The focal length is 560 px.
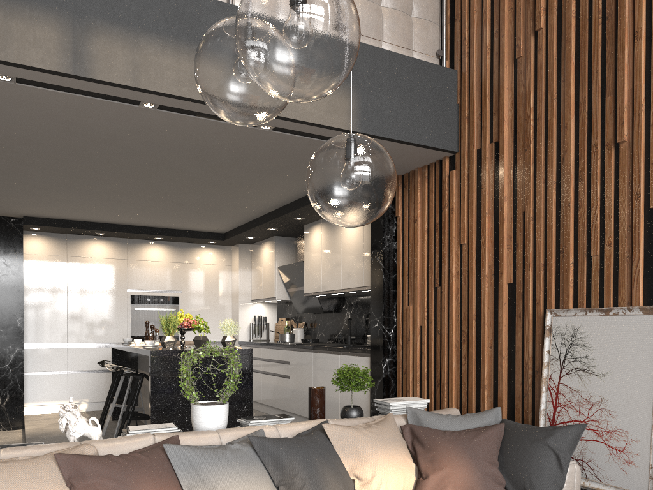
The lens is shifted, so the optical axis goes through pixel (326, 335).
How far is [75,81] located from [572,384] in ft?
10.5

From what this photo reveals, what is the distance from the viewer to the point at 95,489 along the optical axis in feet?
7.43

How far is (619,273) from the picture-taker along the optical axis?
9.95 feet

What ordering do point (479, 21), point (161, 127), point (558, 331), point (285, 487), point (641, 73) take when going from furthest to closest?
1. point (479, 21)
2. point (161, 127)
3. point (558, 331)
4. point (641, 73)
5. point (285, 487)

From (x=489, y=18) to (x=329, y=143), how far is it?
127 inches

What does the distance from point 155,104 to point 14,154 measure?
5.44 feet

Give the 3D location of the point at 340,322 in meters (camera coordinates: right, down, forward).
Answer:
(0.16, -0.16, 6.66)

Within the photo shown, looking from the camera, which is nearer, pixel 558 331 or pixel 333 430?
pixel 333 430

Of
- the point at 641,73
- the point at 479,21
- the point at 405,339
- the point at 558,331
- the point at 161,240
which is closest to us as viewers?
the point at 641,73

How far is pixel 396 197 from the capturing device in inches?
188

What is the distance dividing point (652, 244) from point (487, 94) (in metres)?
1.65

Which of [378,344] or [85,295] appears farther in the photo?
[85,295]

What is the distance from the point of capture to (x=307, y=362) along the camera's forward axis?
20.0 ft

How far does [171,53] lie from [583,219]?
2.52m

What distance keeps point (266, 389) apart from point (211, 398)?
2.24 meters

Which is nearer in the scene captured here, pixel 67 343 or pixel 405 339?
pixel 405 339

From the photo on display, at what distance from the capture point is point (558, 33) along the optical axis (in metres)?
3.39

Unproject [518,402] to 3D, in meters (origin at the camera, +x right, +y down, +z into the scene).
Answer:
(1.26, 0.44, 3.66)

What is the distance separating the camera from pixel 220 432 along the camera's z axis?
288 centimetres

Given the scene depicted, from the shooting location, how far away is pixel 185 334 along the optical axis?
26.0 ft

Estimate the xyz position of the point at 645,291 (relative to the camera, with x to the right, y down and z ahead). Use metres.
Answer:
(1.67, -0.23, 2.93)

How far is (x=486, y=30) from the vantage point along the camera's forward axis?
12.7 feet

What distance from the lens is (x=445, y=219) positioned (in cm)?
425
